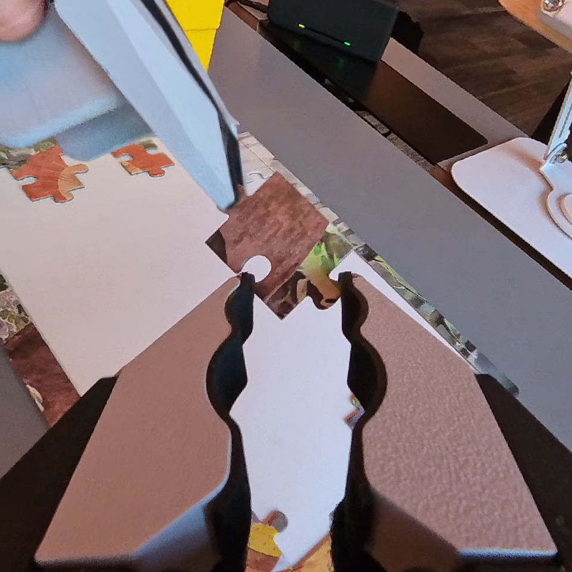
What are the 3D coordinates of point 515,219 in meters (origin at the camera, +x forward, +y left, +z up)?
(0.389, -0.189, 0.052)

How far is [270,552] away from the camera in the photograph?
18.6 cm

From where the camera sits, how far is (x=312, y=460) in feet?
0.71

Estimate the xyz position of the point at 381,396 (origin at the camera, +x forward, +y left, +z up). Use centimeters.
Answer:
(8.9, -1.9, -2.1)

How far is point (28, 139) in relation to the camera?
0.14m

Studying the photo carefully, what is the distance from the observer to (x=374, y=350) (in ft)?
0.33

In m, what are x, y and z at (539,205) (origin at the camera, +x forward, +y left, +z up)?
(0.413, -0.222, 0.068)

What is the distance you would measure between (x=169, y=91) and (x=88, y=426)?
91 mm

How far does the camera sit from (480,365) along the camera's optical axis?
0.28 metres

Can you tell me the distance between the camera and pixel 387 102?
479mm

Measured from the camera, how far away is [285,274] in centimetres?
14.5

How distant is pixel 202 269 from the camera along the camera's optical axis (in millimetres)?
278

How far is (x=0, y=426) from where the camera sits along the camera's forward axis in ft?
0.65
